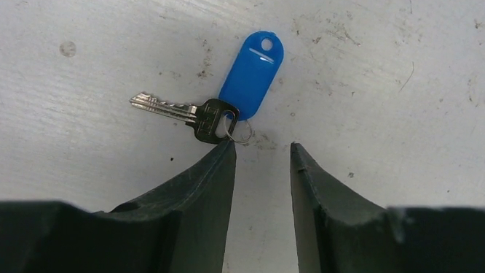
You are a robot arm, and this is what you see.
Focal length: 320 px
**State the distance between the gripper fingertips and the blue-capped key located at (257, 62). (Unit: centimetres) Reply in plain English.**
Distance from the claw tips to the blue-capped key located at (257, 62) is estimated at 4.3cm.

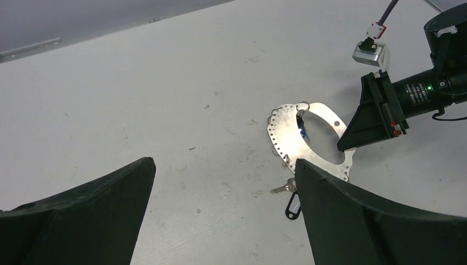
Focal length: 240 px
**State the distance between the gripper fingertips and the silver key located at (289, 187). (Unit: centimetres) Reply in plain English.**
Distance from the claw tips to the silver key located at (289, 187) is estimated at 27.7cm.

